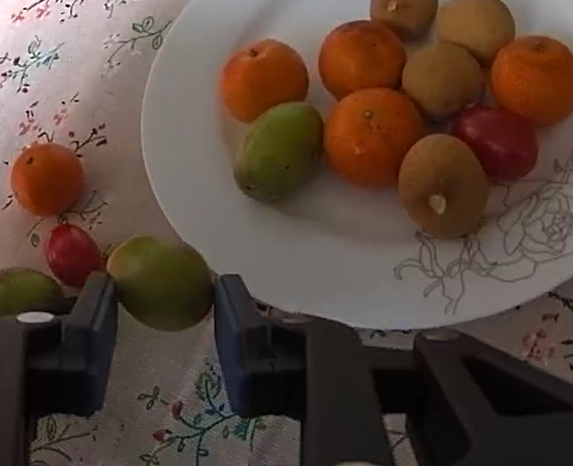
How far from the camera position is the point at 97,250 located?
0.234m

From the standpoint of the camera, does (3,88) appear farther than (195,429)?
Yes

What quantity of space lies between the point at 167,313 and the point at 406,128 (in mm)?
103

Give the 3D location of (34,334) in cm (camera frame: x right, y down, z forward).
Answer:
(-3.7, 1.6, 9.3)

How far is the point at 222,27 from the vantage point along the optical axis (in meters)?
0.273

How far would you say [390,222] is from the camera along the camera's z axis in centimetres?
21.3

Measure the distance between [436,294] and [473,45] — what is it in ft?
0.294

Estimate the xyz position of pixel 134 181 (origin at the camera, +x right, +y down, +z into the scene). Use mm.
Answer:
(-61, -20, 258)

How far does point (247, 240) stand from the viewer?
0.218m

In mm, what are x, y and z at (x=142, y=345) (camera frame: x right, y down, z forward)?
(-48, 39, 219)

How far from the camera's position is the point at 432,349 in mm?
91

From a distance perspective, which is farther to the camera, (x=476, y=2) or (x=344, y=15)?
(x=344, y=15)

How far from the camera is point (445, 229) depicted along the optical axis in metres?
0.195

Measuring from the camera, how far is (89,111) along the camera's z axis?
0.934ft

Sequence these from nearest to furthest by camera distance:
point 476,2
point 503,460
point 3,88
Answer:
point 503,460 < point 476,2 < point 3,88

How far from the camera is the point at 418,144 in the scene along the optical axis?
0.649 feet

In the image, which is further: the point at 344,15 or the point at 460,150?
the point at 344,15

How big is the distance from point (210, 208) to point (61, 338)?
13.2cm

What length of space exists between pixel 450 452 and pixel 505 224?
5.28 inches

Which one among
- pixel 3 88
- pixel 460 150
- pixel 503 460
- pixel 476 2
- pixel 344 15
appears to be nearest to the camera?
pixel 503 460

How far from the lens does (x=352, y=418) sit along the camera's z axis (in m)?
0.075

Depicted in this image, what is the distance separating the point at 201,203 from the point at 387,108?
0.237ft

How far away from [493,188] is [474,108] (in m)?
0.027
